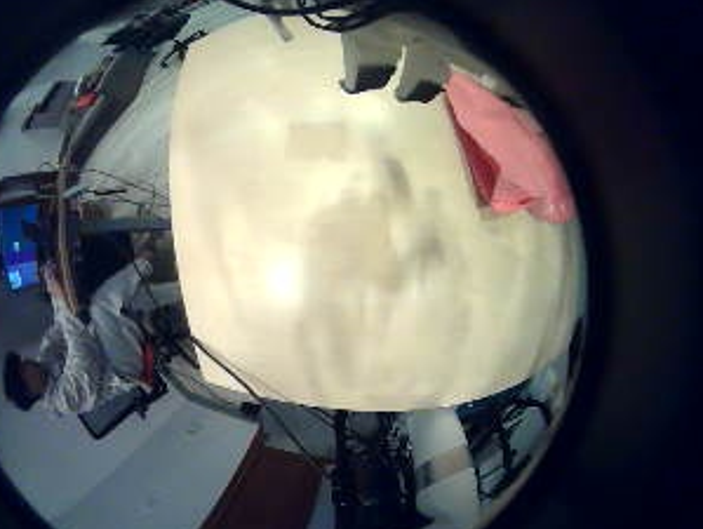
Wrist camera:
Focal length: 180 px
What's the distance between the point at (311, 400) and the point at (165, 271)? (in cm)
134.8 centimetres

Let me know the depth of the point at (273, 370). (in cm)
20.3 centimetres

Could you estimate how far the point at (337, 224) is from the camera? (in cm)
18.6 centimetres

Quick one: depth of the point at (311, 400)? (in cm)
21.5 centimetres

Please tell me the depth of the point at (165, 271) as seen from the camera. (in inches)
30.0 inches

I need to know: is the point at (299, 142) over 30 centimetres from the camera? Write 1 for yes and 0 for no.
0

